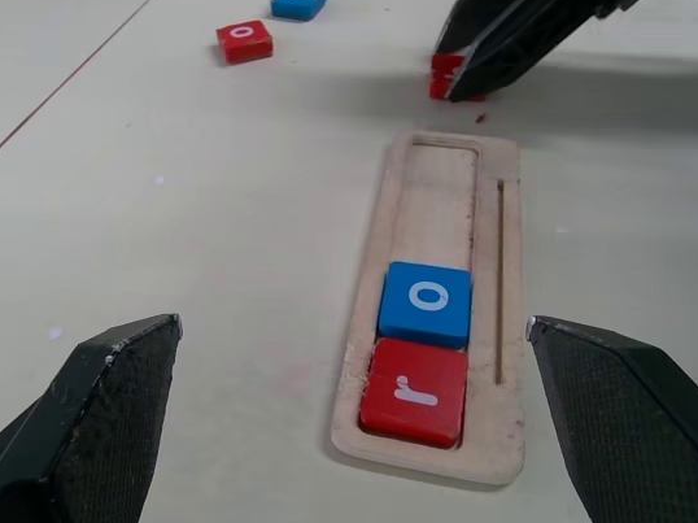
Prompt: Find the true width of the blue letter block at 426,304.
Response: roughly 31 millimeters

